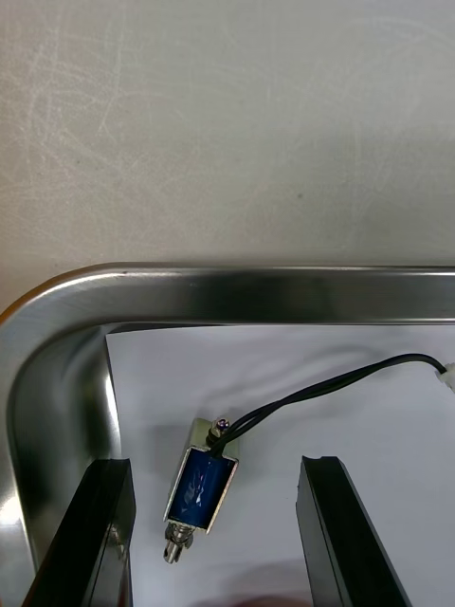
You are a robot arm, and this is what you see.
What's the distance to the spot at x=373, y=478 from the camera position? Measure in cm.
Somewhere near 12.4 centimeters.

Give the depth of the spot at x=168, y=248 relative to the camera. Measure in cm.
I'd say 10.3 centimeters.

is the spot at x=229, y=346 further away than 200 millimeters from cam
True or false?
false

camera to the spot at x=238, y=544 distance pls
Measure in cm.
That's 13.0 centimeters.

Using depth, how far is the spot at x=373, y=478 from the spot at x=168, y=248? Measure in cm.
I get 10.2 centimeters.

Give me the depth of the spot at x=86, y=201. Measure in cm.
About 9.9 centimeters from the camera.

